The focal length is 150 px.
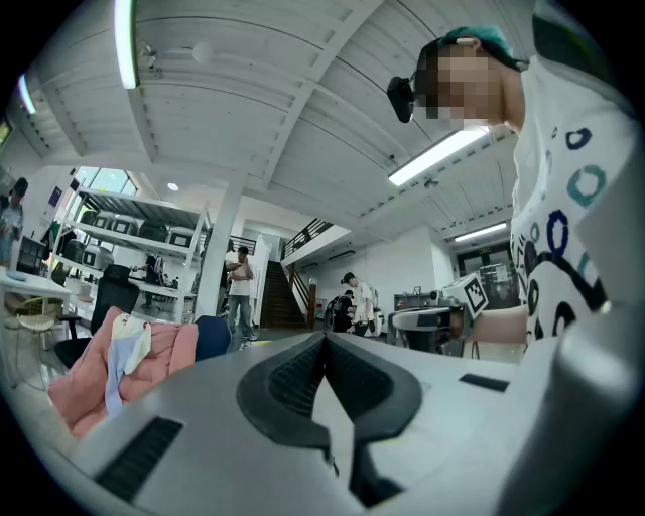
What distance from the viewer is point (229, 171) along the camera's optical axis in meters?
1.967

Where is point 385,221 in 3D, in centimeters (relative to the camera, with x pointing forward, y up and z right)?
(320.6, 81.1, 144.0)

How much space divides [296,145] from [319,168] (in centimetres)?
48.8

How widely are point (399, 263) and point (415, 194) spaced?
1874mm

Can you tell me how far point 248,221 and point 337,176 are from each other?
22.016 feet

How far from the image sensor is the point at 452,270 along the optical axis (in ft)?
11.273

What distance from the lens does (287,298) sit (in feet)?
16.815

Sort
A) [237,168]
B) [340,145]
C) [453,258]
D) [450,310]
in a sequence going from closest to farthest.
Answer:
1. [450,310]
2. [340,145]
3. [237,168]
4. [453,258]

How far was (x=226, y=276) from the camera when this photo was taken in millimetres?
2096

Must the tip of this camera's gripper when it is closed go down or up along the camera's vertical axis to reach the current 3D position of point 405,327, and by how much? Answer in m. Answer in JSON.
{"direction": "down", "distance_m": 0.059}

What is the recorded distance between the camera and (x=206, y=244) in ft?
5.657

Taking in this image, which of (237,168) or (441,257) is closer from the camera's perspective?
(237,168)

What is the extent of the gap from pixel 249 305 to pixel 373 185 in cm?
308.7

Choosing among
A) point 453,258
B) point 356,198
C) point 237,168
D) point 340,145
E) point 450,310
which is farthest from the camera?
point 453,258

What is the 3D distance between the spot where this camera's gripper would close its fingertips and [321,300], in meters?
6.033

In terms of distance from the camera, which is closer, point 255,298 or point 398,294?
point 398,294

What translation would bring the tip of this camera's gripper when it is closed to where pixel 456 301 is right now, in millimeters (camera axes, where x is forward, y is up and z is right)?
(103, -26, 232)

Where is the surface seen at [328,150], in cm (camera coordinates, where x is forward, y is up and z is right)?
(171.8, 137.4, 8.9)

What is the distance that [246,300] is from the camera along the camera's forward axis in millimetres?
2575

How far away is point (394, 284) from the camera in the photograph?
3.482 metres

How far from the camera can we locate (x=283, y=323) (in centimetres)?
404.3

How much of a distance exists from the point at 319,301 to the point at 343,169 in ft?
16.502

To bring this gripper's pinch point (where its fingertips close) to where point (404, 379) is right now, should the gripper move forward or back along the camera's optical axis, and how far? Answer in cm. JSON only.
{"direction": "back", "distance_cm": 6.2}

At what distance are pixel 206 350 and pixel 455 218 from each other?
4776mm

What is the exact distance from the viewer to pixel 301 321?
4.340 meters

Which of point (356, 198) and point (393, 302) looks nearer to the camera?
point (356, 198)

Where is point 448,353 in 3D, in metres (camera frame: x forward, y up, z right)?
(0.190, -0.166, 0.220)
